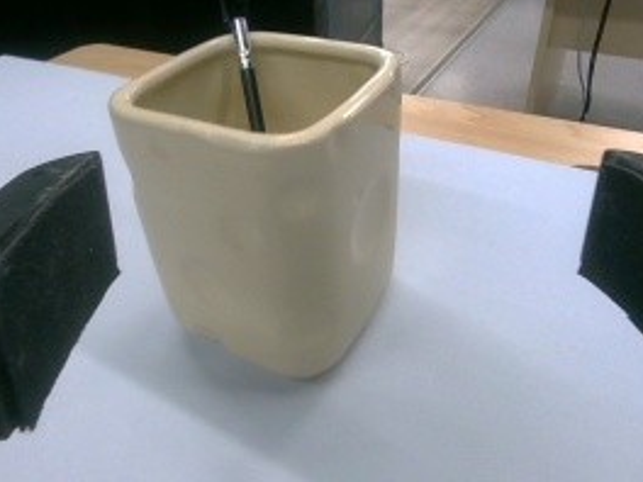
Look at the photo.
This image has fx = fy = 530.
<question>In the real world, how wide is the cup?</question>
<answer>about 96 millimetres</answer>
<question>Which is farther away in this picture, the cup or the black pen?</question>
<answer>the black pen</answer>
